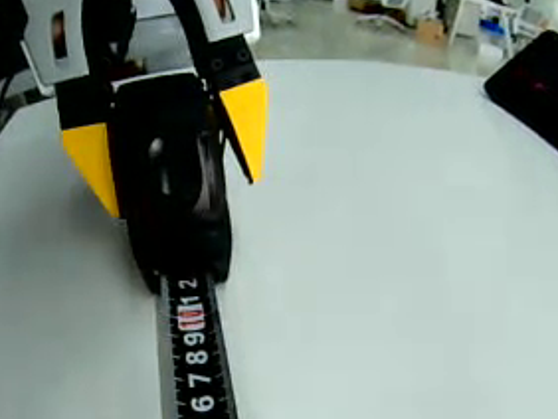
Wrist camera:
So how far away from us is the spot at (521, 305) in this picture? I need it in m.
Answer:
It's roughly 0.189 metres from the lens.
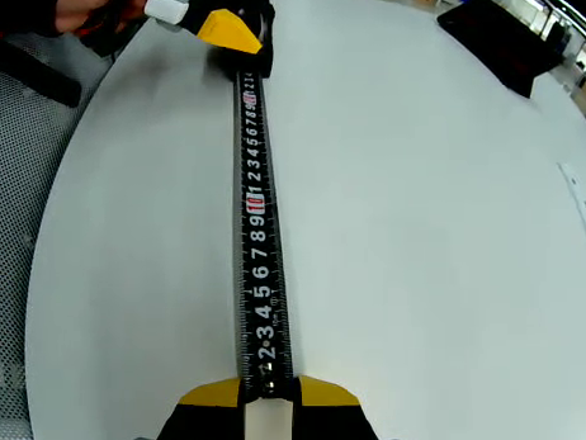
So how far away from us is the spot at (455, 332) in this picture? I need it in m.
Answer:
It's roughly 0.130 metres from the lens.
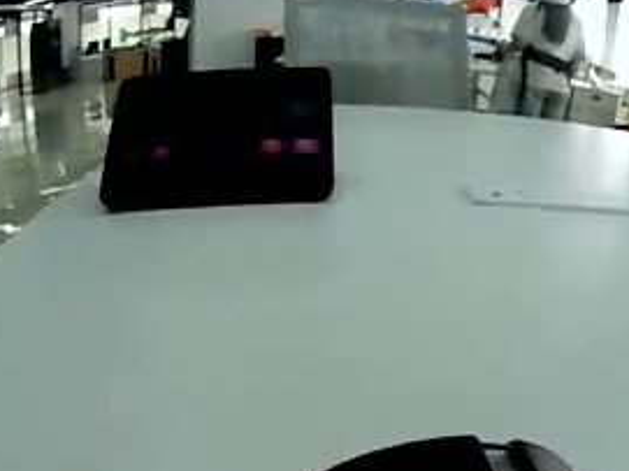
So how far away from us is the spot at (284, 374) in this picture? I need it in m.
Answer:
It's roughly 0.240 metres from the lens.
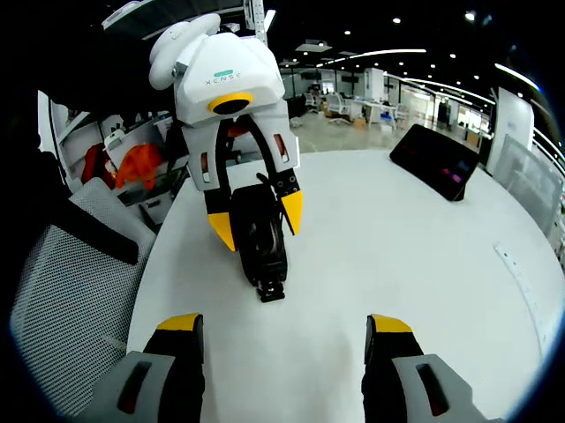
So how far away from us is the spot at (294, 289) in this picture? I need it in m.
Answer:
It's roughly 0.180 metres from the lens.
